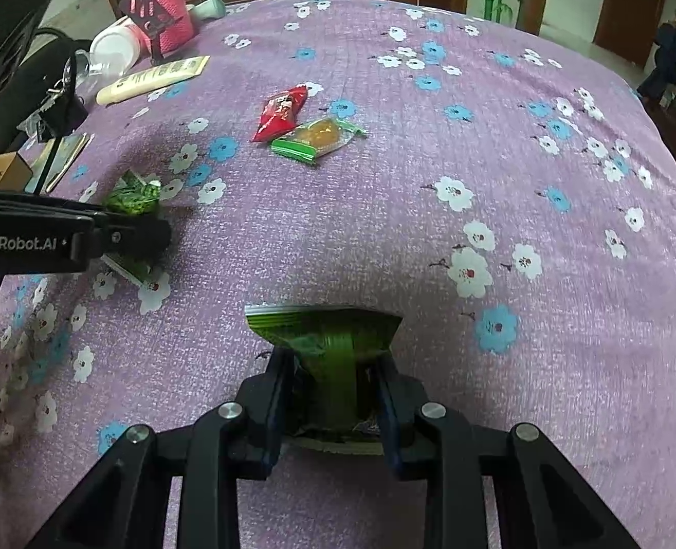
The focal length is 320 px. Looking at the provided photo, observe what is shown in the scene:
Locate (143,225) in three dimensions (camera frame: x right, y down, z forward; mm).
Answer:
(-93, -23, 130)

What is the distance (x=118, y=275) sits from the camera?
152mm

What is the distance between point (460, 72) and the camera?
22.9 cm

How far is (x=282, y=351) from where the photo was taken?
10.1 cm

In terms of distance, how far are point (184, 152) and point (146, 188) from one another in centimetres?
7.9

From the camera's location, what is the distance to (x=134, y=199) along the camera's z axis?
13.0 centimetres

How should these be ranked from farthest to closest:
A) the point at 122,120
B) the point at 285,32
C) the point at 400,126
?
the point at 285,32 → the point at 122,120 → the point at 400,126

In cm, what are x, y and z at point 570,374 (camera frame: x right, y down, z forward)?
(10.7, 4.6, 11.2)

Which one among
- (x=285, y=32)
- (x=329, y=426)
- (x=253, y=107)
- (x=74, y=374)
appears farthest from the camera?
(x=285, y=32)

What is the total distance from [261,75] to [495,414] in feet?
0.989

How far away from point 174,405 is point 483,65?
0.354m

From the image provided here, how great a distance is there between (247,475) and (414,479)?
0.041 m

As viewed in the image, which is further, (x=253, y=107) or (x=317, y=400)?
(x=253, y=107)

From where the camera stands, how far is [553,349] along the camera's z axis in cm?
11.9

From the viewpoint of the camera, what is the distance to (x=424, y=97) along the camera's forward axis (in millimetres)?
210

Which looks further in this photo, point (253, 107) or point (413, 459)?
point (253, 107)

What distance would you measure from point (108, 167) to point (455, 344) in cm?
27.8

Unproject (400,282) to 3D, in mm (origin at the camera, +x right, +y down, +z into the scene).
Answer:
(28, 4, 141)

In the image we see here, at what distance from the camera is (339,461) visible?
0.107 m

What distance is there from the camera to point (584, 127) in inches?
7.24

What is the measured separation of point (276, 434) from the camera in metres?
0.075

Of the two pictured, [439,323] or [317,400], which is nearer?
[317,400]

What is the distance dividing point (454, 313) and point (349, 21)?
1.135 feet
